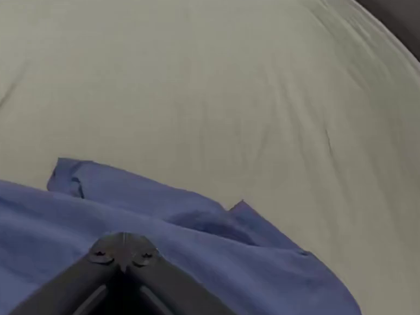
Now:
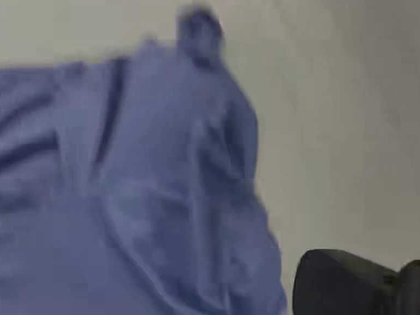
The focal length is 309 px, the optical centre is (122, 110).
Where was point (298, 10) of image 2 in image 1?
[345, 150]
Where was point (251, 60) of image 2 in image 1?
[301, 195]
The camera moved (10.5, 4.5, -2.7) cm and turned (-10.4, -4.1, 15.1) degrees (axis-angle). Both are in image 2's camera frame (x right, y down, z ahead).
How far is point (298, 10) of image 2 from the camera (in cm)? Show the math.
Same point in image 1: (345, 150)
Lens distortion: too large to triangulate
Depth by eye: about 38.6 cm
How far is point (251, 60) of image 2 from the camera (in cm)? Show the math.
Same point in image 1: (301, 195)
Lens distortion: too large to triangulate
Depth by eye: about 36.6 cm
